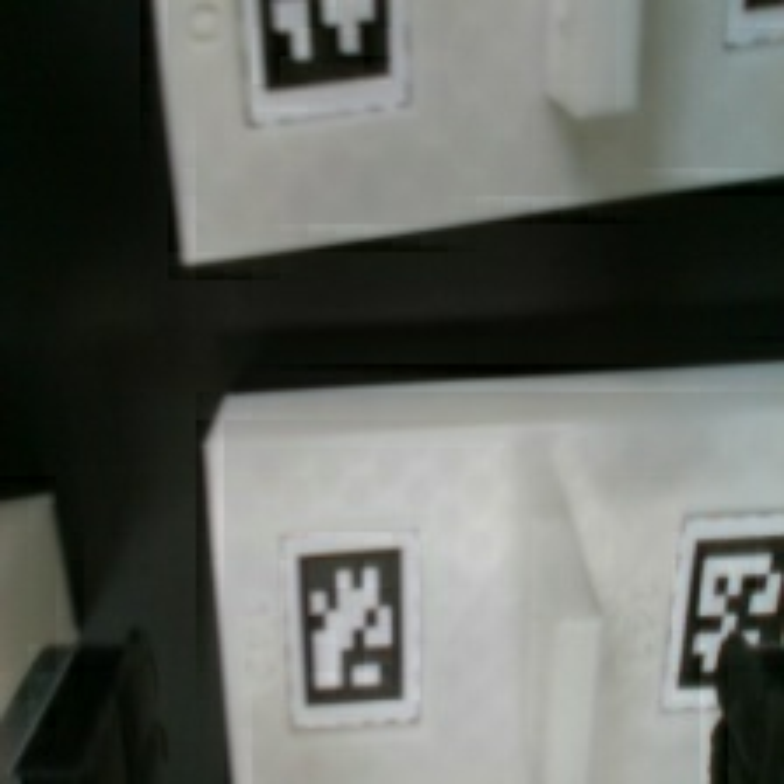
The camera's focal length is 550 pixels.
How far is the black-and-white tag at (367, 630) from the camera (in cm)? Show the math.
Physical span ~ 2.5 cm
Edge pixels: (288, 630), (418, 630)
Apparent span = 418 - 288 = 130 px
Distance from the camera = focal length * physical span / apparent span = 550 * 2.5 / 130 = 10.6 cm
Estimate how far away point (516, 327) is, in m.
0.106
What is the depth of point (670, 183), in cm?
8.9
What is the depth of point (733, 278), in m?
0.104
